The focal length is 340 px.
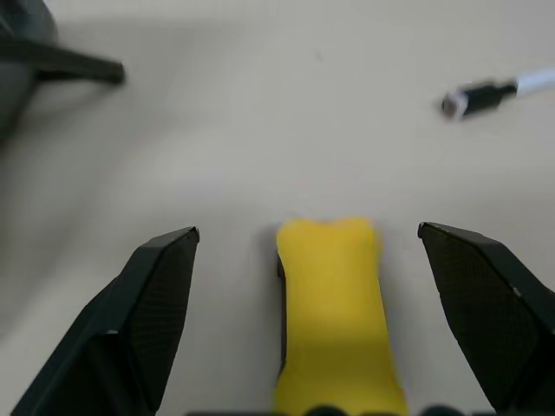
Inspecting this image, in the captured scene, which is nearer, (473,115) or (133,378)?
(133,378)

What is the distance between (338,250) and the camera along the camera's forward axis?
0.122 m

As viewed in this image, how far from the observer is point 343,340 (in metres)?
0.106

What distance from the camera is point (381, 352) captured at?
10.6 centimetres

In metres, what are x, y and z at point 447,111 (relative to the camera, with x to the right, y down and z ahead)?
(0.095, -0.053, 0.186)

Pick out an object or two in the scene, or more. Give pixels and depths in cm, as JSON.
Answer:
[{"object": "yellow eraser", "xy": [335, 303], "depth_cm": 11.3}]

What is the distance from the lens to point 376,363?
10.3 cm

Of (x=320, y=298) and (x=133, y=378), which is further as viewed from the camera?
(x=320, y=298)

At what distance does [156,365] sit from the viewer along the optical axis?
0.228 feet

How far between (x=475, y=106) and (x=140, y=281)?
0.186 metres

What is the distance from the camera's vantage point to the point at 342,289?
116 millimetres

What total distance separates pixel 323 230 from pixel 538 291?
0.072 metres

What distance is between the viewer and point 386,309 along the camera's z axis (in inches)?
5.15

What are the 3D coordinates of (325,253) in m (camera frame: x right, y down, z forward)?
(0.019, 0.016, 0.122)

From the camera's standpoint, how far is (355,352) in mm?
104

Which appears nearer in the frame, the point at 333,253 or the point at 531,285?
the point at 531,285

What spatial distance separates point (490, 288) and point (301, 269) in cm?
6.1

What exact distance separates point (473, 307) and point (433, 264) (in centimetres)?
2.2
